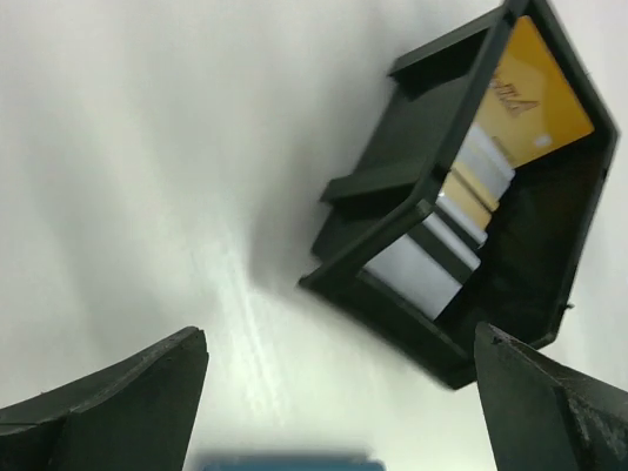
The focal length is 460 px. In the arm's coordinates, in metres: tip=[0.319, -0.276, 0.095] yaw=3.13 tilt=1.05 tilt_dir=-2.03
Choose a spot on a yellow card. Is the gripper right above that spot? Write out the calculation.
Yellow card: at (538, 99)
Going straight down, the gripper lands at: (236, 323)
Gap right in the picture ≈ 0.156 m
Gap up in the picture ≈ 0.123 m
Picture right, in the arm's axes = (cos(yaw), sin(yaw)) = (cos(3.13), sin(3.13)) = (-1.000, 0.012)
Picture up, in the arm's axes = (-sin(yaw), cos(yaw)) = (-0.012, -1.000)
Move = gap right · picture right + gap up · picture up = 0.156 · (-1.000, 0.012) + 0.123 · (-0.012, -1.000) = (-0.157, -0.121) m
Goal = tip + move = (0.319, -0.276) + (-0.157, -0.121) = (0.162, -0.397) m
Distance to move = √((-0.157)² + (-0.121)²) = 0.198 m
Lined up (within 0.02 m)? 0.198 ≥ 0.02, so no
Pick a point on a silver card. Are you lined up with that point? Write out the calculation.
Silver card: at (418, 263)
Going straight down, the gripper lands at: (236, 323)
Gap right in the picture ≈ 0.097 m
Gap up in the picture ≈ 0.029 m
Picture right, in the arm's axes = (cos(yaw), sin(yaw)) = (cos(3.13), sin(3.13)) = (-1.000, 0.012)
Picture up, in the arm's axes = (-sin(yaw), cos(yaw)) = (-0.012, -1.000)
Move = gap right · picture right + gap up · picture up = 0.097 · (-1.000, 0.012) + 0.029 · (-0.012, -1.000) = (-0.097, -0.028) m
Goal = tip + move = (0.319, -0.276) + (-0.097, -0.028) = (0.222, -0.304) m
Distance to move = √((-0.097)² + (-0.028)²) = 0.101 m
Lined up (within 0.02 m)? 0.101 ≥ 0.02, so no
